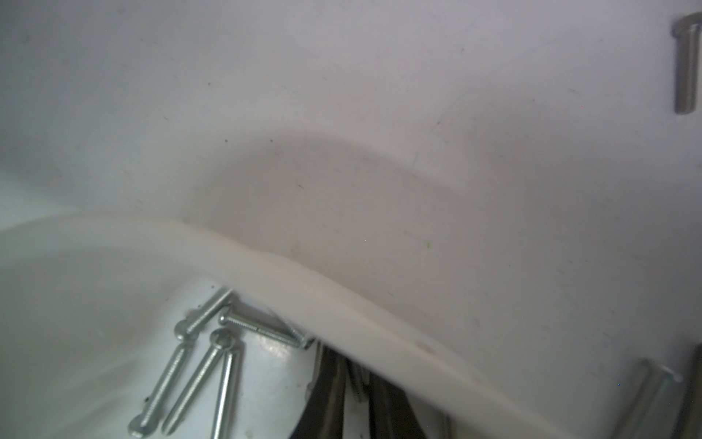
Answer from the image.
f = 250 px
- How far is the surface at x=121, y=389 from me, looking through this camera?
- 9.8 centimeters
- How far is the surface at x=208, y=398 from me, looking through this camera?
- 9.8 centimeters
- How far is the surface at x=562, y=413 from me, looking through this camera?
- 9.6 centimeters
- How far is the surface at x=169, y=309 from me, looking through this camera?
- 9.9 centimeters
